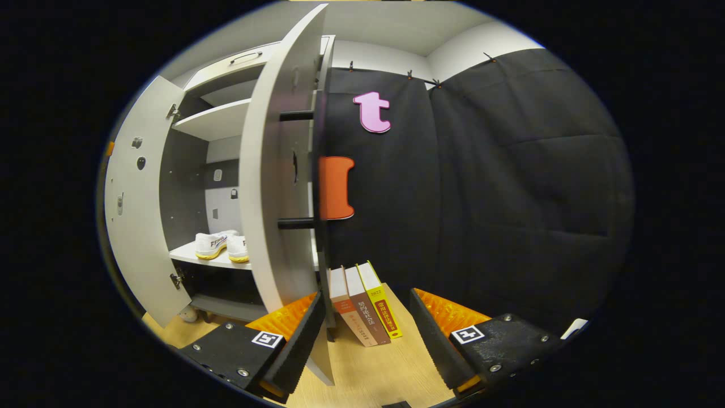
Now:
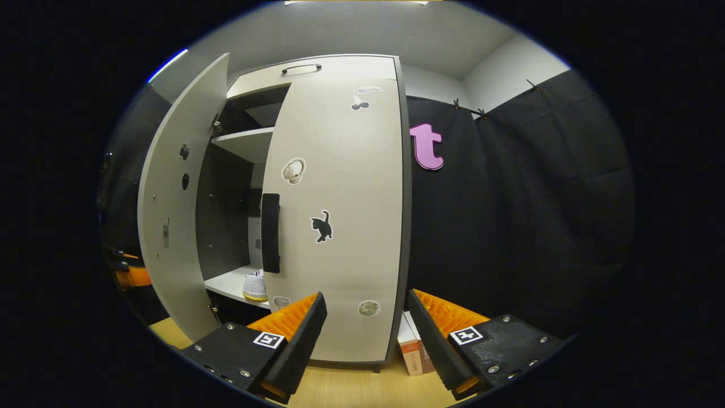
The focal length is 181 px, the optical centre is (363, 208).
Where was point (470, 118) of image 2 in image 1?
[423, 87]
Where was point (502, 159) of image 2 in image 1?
[454, 123]
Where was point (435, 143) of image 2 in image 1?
[382, 108]
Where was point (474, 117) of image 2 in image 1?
[429, 86]
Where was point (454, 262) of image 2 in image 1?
[407, 224]
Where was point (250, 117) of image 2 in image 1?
[205, 102]
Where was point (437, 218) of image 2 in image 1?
[385, 179]
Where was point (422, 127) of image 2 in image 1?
[369, 95]
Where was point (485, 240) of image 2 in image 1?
[440, 202]
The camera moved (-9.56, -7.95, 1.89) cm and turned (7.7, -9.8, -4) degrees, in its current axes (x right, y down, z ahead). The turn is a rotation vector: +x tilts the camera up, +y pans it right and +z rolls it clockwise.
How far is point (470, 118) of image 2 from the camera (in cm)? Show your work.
In image 1: (423, 87)
Lens distortion: too large to triangulate
Estimated depth: about 87.2 cm
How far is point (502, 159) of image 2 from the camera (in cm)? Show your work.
In image 1: (454, 123)
Lens distortion: too large to triangulate
Estimated depth: about 74.7 cm
